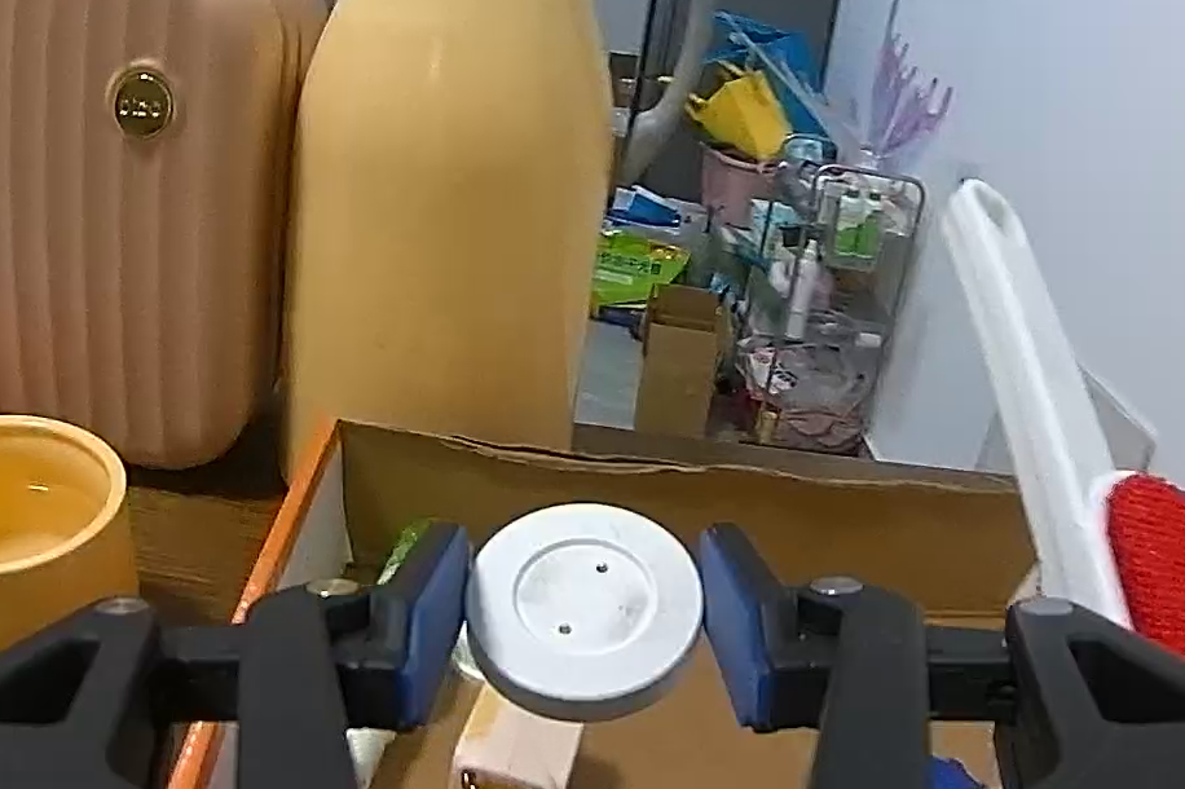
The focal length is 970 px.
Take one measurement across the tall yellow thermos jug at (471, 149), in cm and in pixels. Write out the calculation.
True size ≈ 13.3 cm
Opposite edges: (299, 111), (611, 181)
Size in the image = √((611 − 299)² + (181 − 111)²) = 320 px
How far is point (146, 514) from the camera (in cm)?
39.1
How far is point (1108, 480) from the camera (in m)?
0.192
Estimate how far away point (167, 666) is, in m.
0.089
